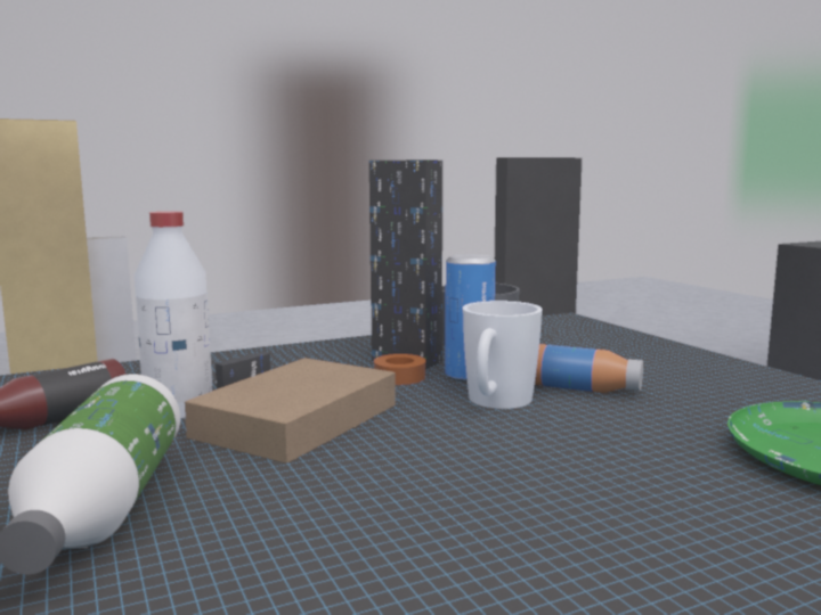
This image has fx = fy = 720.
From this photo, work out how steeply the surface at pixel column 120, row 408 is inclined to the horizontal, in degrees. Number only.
22
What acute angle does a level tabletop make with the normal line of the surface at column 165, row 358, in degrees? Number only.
0
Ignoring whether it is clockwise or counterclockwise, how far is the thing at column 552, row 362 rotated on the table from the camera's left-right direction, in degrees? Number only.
24
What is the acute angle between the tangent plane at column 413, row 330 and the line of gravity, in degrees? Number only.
0
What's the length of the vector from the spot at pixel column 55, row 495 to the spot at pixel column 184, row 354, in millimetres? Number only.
272
